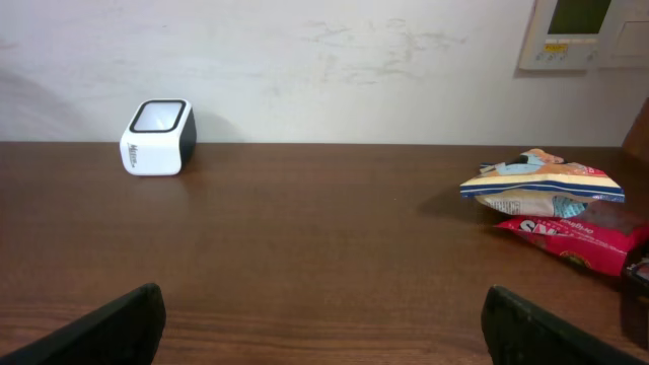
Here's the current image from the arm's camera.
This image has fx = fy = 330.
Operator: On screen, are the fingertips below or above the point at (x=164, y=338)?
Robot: above
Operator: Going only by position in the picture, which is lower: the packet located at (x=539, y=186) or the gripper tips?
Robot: the gripper tips
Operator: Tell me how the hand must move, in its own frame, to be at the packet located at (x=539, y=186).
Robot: 0.197 m to the right / 0.056 m down / 0.198 m forward
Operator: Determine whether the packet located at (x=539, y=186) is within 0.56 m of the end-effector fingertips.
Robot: yes
